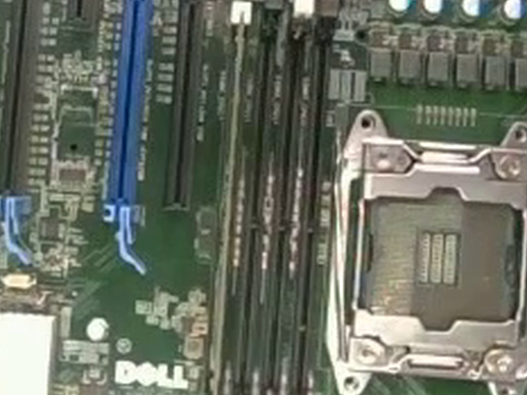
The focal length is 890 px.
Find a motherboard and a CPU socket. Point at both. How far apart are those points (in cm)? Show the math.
Motherboard: pixel (292, 154), depth: about 32.5 cm
CPU socket: pixel (439, 244), depth: about 31.9 cm
Offset across the image: about 6.1 cm
Depth offset = 32.5 - 31.9 = 0.6 cm
Straight-line distance = sqrt(offset across the image^2 + depth offset^2) = sqrt(6.1^2 + 0.6^2) = 6.1 cm
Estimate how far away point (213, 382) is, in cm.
31.6
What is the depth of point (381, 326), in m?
0.318
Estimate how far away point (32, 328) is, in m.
0.317
